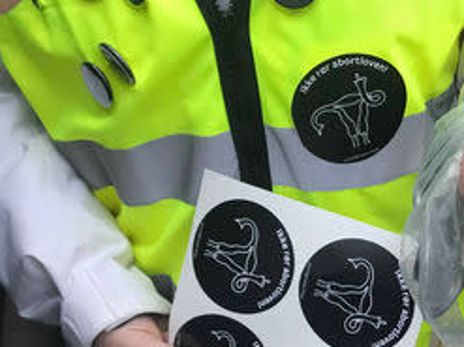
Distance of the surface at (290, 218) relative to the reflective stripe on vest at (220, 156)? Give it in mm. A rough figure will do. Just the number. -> 94
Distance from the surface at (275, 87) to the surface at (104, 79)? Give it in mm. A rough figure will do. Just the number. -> 166
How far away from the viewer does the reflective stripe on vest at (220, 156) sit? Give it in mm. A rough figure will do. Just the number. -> 1084
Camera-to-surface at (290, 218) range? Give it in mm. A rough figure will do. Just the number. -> 1089
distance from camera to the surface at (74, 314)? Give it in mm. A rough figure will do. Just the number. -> 1144
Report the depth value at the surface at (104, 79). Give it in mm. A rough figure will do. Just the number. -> 1036
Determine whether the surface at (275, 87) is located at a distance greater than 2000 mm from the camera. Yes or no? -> no
